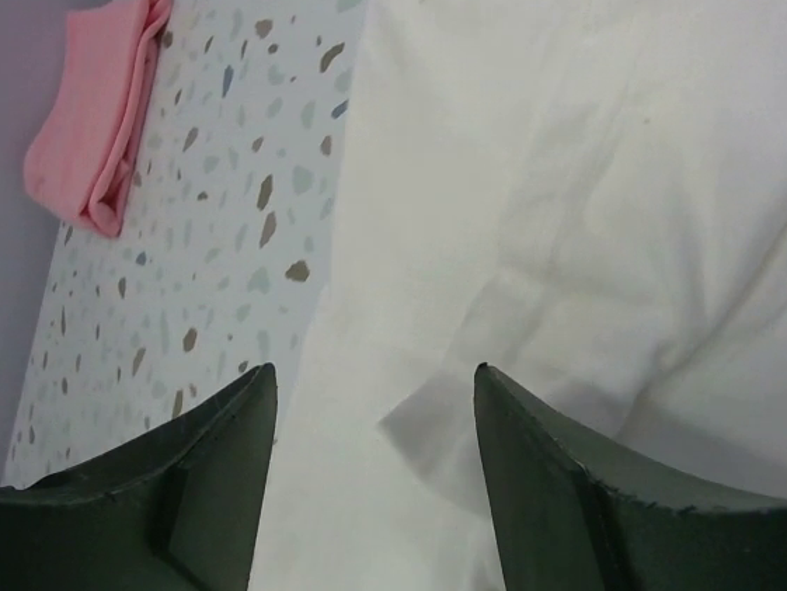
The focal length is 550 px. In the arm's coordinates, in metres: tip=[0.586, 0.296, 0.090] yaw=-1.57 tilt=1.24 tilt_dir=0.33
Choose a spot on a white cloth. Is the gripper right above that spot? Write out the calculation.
White cloth: at (574, 202)
Spot straight below the gripper: (498, 395)
Error right in the image ≈ 0.034 m
Error up in the image ≈ 0.061 m
Image right, in the arm's axes = (cos(yaw), sin(yaw)) = (cos(-1.57), sin(-1.57)) = (0.001, -1.000)
Image up, in the arm's axes = (-sin(yaw), cos(yaw)) = (1.000, 0.001)
Move = error right · image right + error up · image up = 0.034 · (0.001, -1.000) + 0.061 · (1.000, 0.001) = (0.061, -0.034) m
Target = tip + move = (0.586, 0.296) + (0.061, -0.034) = (0.647, 0.262) m
Distance to move = √(0.061² + (-0.034)²) = 0.070 m
Lined up (within 0.02 m)? 0.070 ≥ 0.02, so no
